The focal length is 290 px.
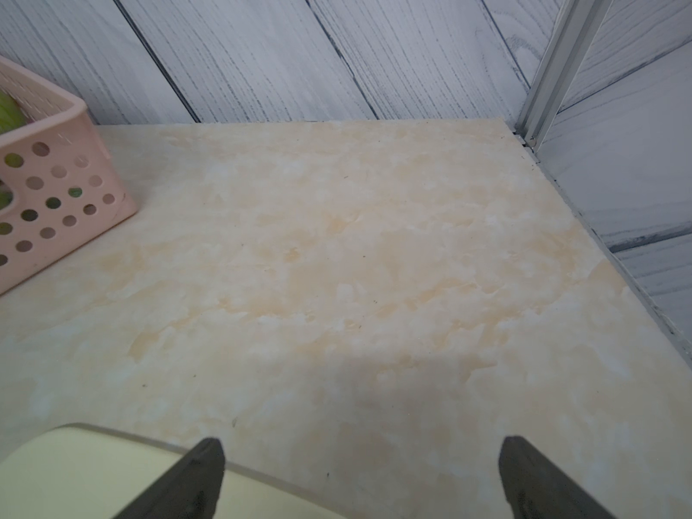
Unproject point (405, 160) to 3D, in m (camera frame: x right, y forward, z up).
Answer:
(0.063, 0.303, 0.095)

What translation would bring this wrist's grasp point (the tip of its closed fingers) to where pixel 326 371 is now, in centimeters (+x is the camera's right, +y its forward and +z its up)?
(-1.7, 8.0, -0.9)

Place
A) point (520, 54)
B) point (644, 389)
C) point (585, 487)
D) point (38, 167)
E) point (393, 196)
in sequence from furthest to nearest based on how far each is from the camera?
point (520, 54) > point (393, 196) > point (38, 167) > point (644, 389) > point (585, 487)

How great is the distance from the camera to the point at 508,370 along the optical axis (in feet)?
0.563

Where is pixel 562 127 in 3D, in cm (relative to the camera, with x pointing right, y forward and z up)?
(26.2, 34.1, 14.8)

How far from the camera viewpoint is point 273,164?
0.300 metres

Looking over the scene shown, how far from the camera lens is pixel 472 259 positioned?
0.225 m

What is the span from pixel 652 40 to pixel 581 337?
0.271m

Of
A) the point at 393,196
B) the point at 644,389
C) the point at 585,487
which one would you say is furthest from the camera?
the point at 393,196

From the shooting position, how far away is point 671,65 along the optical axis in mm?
241

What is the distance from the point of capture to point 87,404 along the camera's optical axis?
165 millimetres

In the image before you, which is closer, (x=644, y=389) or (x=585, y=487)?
(x=585, y=487)

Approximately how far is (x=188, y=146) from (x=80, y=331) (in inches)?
7.71

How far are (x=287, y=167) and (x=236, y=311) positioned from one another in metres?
0.153

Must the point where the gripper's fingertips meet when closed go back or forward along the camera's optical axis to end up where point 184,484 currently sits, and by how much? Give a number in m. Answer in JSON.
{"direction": "back", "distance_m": 0.021}

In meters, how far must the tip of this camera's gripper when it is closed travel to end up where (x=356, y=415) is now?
0.069

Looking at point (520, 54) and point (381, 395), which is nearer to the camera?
point (381, 395)

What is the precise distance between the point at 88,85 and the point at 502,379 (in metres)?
0.499

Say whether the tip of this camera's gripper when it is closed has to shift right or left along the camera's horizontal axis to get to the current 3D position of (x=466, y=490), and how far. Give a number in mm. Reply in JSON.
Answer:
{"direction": "right", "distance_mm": 53}

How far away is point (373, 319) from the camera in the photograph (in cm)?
19.3

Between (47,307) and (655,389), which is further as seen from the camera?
(47,307)

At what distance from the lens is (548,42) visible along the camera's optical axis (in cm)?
33.2

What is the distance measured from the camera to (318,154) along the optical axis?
30.9cm

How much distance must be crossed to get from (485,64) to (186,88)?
35.6 cm

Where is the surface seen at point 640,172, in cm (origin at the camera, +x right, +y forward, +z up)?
(28.0, 26.2, 7.7)

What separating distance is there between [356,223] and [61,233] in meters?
0.213

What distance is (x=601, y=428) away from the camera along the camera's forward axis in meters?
0.151
